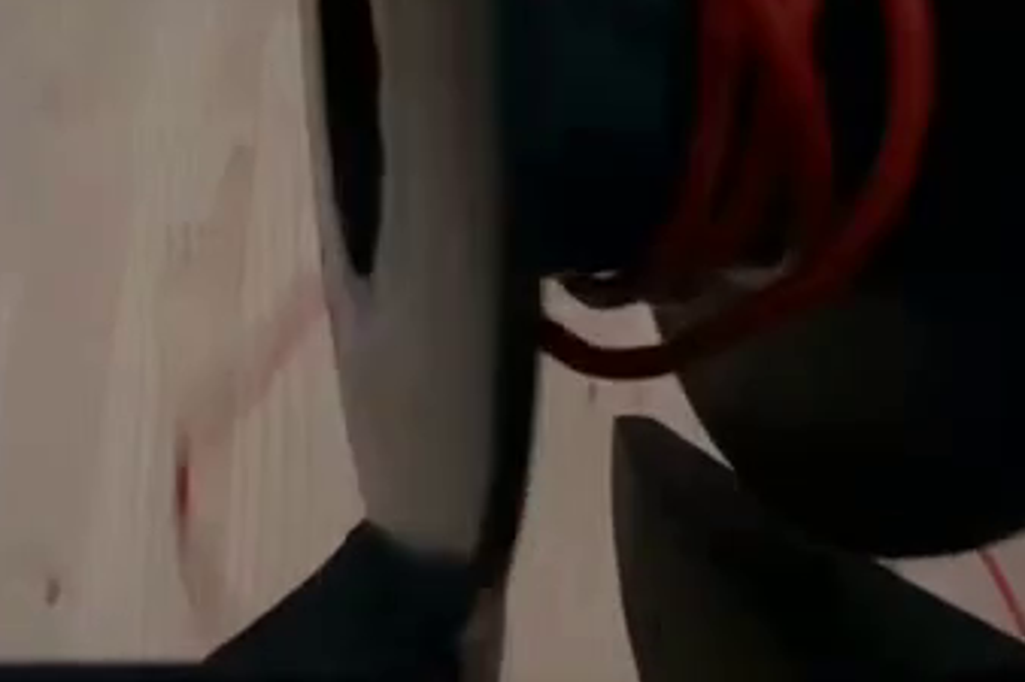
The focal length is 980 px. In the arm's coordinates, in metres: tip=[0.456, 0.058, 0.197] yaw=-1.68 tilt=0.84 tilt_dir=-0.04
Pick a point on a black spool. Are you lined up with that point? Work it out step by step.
Black spool: at (923, 195)
Spot straight below the gripper: (563, 464)
Gap right in the image: about 0.023 m
Gap up in the image: about 0.001 m
Image right, in the arm's axes = (cos(yaw), sin(yaw)) = (cos(-1.68), sin(-1.68)) = (-0.109, -0.994)
Image up, in the arm's axes = (-sin(yaw), cos(yaw)) = (0.994, -0.109)
Move = gap right * image right + gap up * image up = 0.023 * (-0.109, -0.994) + 0.001 * (0.994, -0.109) = (-0.002, -0.023) m
Target = tip + move = (0.456, 0.058) + (-0.002, -0.023) = (0.454, 0.035) m
Distance to move = sqrt((-0.002)^2 + (-0.023)^2) = 0.023 m
Lined up (within 0.02 m)? 0.023 >= 0.02, so no
